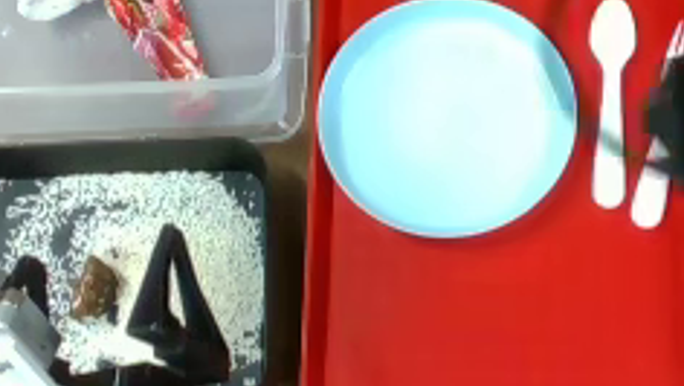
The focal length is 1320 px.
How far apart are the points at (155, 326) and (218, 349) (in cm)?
5.2
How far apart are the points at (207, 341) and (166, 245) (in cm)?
5.7
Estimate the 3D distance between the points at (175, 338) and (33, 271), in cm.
13.7
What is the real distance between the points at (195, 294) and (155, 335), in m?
0.056
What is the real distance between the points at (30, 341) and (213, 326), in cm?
11.9
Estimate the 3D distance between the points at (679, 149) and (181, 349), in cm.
27.8
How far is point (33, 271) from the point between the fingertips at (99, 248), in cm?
4.7
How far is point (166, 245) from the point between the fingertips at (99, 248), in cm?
5.6
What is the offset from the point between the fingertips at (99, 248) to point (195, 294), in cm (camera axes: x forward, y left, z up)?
-2.3, -5.9, -2.5
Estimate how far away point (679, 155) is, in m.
0.632
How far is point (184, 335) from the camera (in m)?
0.688
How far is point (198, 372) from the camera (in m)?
0.716
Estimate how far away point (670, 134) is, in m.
0.633
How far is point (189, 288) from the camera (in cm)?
73.1
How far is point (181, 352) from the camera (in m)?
0.691
